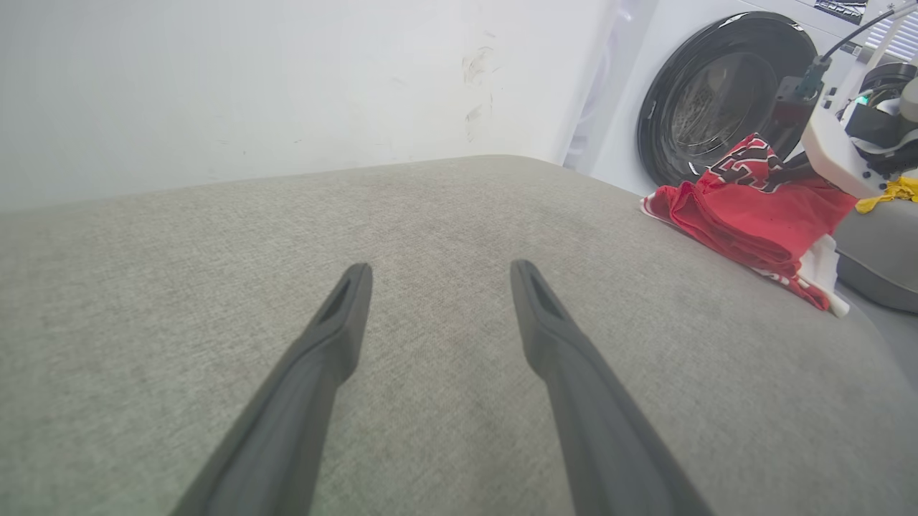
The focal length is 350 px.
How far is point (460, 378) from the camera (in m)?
0.14
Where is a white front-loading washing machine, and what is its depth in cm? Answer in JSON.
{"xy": [718, 49], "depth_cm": 76.5}
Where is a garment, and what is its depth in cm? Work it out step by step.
Position in the image: (756, 210)
Endpoints: (733, 259), (783, 168)
Span in pixels = √((783 - 733)² + (259 - 168)²) = 104 px
Actual span ≈ 9.5 cm
Distance from the camera = focal length × actual span / span in pixels = 350 × 9.5 / 104 = 32.0 cm
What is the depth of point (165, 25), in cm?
33.2
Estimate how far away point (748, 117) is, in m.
0.81
